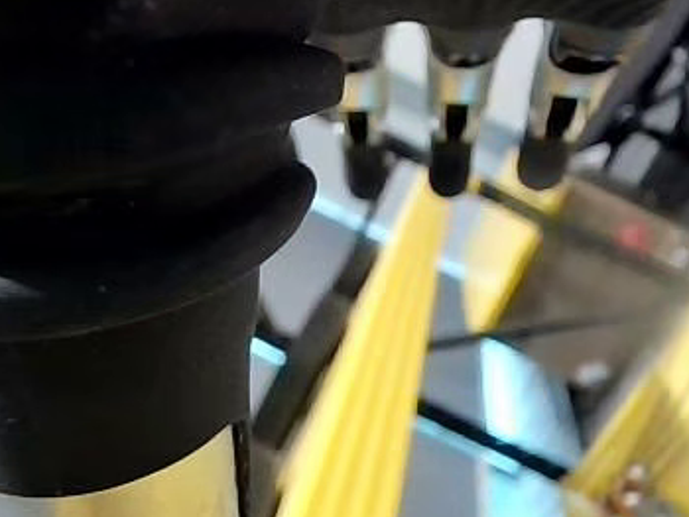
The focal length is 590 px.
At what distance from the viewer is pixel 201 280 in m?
0.06

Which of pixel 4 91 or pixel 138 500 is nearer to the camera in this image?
pixel 4 91

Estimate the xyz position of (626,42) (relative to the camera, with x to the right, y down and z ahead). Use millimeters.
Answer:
(45, -34, 93)

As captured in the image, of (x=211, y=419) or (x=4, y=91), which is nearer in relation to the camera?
(x=4, y=91)

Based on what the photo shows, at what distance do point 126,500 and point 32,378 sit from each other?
0.067 ft

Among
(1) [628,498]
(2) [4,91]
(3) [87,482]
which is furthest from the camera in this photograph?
(1) [628,498]

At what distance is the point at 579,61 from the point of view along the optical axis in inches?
4.51

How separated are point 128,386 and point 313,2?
0.05m

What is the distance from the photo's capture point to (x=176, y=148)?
53mm

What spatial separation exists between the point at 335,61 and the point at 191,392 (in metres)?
0.04

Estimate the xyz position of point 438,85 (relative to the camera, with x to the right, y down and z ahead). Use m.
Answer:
(0.023, -0.042, 0.143)

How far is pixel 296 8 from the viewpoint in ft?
0.20

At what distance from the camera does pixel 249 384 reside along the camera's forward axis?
0.273 feet

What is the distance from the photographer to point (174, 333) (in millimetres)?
67

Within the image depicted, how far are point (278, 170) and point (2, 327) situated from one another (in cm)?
3.2

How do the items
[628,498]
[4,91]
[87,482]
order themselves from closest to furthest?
[4,91]
[87,482]
[628,498]

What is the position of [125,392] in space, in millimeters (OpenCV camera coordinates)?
(-24, 15, 68)

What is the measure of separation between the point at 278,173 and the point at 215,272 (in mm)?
14

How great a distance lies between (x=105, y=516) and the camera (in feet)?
0.24

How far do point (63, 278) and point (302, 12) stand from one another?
0.04 metres

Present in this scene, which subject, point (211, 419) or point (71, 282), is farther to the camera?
point (211, 419)

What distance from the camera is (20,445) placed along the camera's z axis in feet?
0.22

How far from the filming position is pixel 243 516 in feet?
0.31
